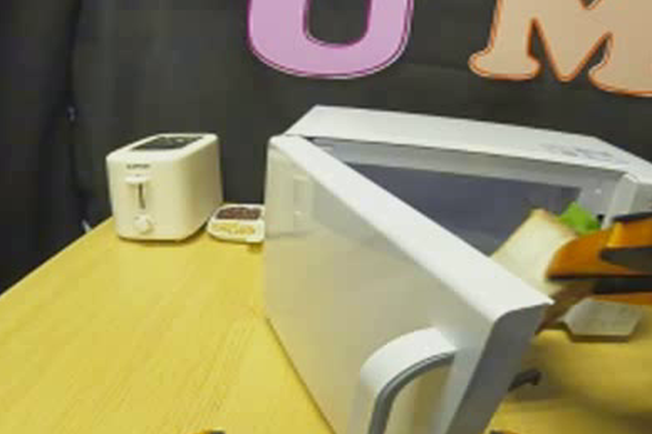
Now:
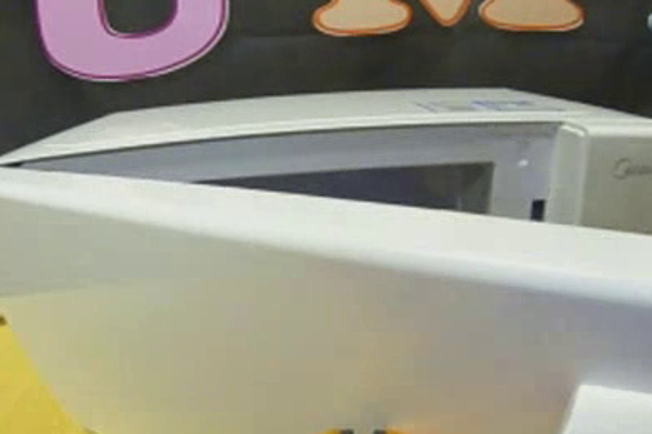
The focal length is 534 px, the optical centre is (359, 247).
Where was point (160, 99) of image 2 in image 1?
[337, 96]
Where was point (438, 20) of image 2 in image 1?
[558, 76]
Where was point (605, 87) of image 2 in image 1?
out of view
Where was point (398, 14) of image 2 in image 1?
[531, 67]
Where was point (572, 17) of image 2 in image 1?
out of view
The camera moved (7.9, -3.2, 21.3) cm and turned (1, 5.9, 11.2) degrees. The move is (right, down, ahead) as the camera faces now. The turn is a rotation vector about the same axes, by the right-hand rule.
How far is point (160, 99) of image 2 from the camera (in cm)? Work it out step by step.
Match in image 1: (337, 96)
Lens distortion: too large to triangulate
Depth by eye ≈ 62.3 cm
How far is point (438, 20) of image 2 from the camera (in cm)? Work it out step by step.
Match in image 1: (558, 76)
Lens distortion: too large to triangulate
Depth by eye ≈ 62.0 cm
